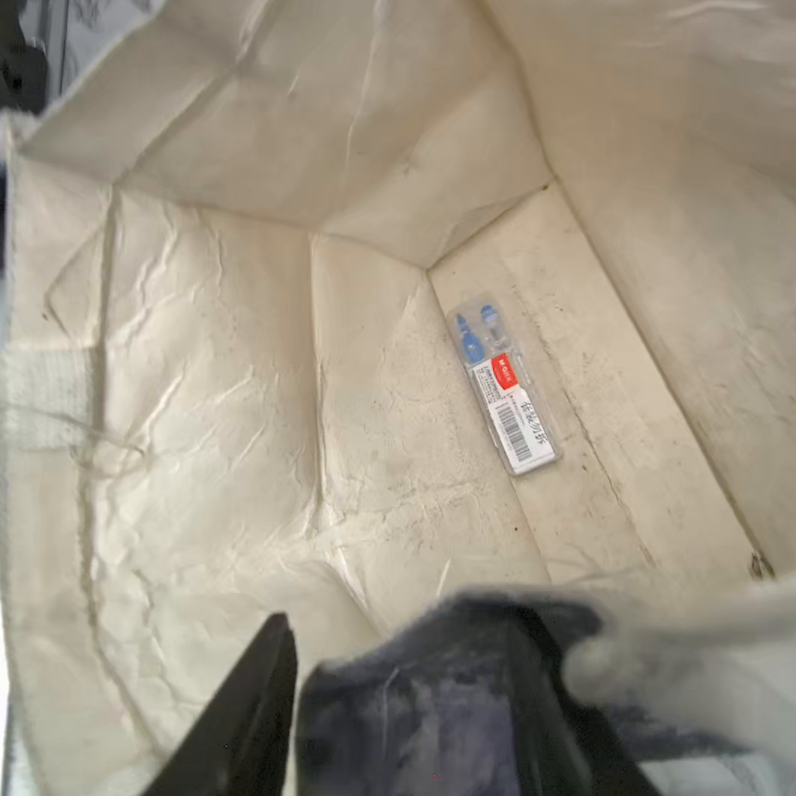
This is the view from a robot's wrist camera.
Fingertips to the red label at [503, 368], what's the distance? Report lengths in inches. Just the number.
=> 10.5
If you want to line up with the barcode label at [507, 419], is it a left or a right move?
=> right
Question for the scene: gripper goes 14 in ahead in its facing direction — is the barcode label at [507, 419] still beyond it?
=> no
